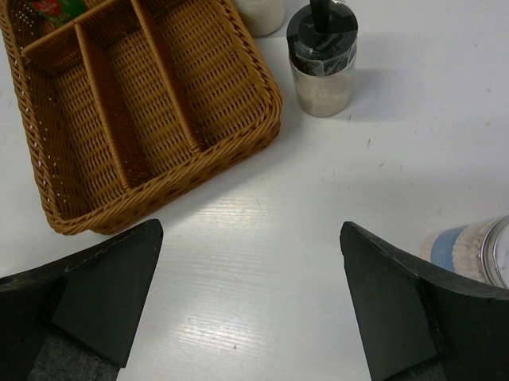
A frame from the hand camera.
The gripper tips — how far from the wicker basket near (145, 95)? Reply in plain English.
The Euclidean distance from the gripper fingertips to the wicker basket near (145, 95) is 337 millimeters.
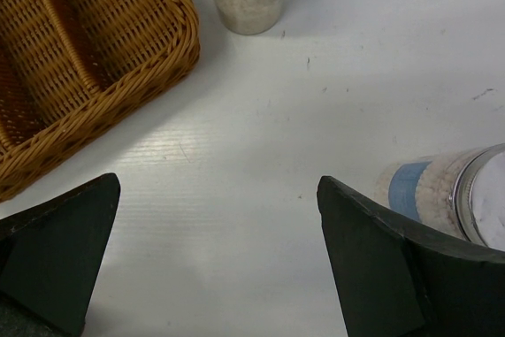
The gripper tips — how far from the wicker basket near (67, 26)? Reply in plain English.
The Euclidean distance from the gripper fingertips to the wicker basket near (67, 26) is 233 millimeters.
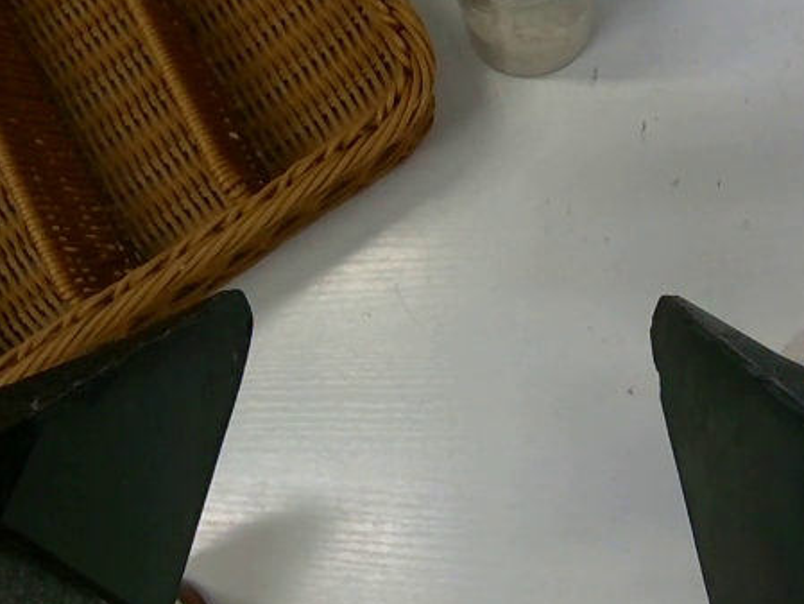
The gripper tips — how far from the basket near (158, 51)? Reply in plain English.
The Euclidean distance from the gripper fingertips to the basket near (158, 51) is 234 millimeters.
